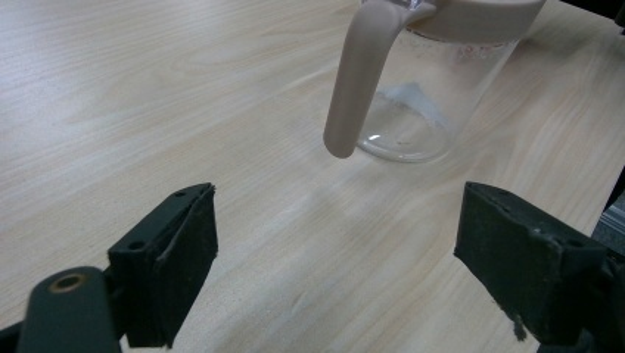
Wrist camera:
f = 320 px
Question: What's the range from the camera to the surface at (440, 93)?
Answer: 155 mm

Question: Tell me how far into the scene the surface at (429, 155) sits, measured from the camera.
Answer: 189 mm

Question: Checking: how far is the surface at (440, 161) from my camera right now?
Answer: 195 mm

